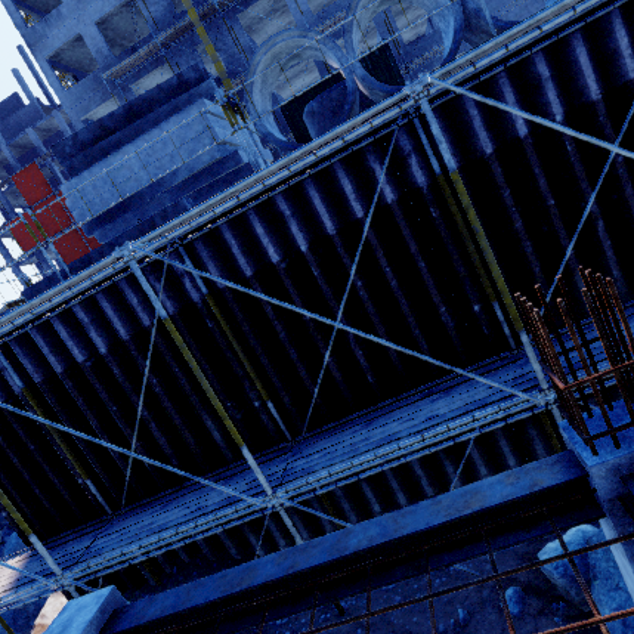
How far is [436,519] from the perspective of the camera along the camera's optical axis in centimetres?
348

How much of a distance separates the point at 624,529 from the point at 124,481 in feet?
28.3

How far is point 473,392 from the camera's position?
6.67 meters

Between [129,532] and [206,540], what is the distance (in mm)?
1675

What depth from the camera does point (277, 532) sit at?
8.87m

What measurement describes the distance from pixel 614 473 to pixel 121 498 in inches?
345

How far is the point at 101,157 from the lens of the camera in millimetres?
11383

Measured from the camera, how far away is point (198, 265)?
787 cm

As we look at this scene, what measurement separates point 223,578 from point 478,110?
648 cm

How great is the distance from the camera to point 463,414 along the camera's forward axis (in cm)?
632

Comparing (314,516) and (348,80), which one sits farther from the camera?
(314,516)

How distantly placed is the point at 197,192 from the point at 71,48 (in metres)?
28.9

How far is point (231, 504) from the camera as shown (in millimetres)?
7228

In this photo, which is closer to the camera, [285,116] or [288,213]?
[288,213]

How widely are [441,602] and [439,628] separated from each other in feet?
1.16

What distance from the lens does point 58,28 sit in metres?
30.2

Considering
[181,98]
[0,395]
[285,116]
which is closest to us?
[0,395]

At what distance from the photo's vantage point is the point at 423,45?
27460 millimetres

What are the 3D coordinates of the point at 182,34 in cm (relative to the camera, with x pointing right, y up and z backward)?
(-794, 1673, -2890)

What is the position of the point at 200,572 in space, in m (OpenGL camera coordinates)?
(-2.25, -4.97, -9.12)

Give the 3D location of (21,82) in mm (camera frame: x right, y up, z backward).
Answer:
(-35793, 28425, -59561)

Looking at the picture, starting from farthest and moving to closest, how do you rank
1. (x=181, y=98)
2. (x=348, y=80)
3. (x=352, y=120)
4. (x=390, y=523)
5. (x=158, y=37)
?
(x=158, y=37) → (x=181, y=98) → (x=348, y=80) → (x=352, y=120) → (x=390, y=523)

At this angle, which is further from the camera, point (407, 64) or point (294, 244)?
point (407, 64)
